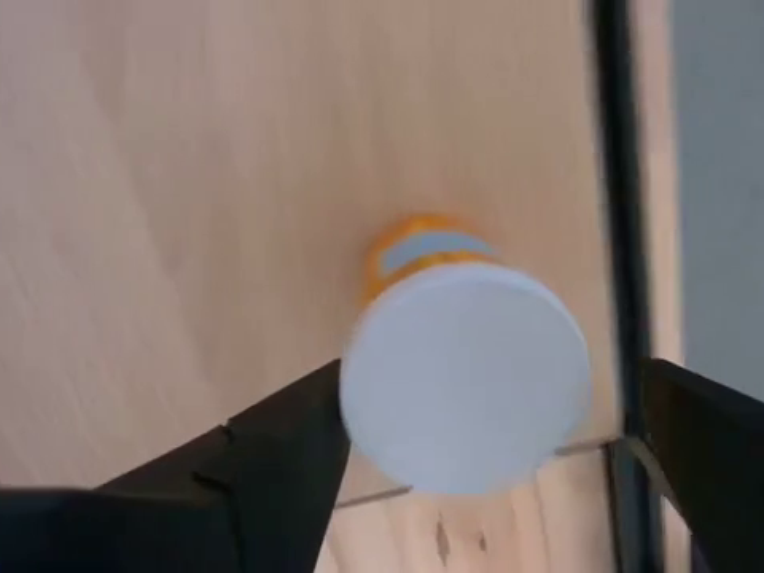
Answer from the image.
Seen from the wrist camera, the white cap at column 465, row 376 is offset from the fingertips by 0.009 meters left.
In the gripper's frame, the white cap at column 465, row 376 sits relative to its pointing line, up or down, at 0.007 meters up.
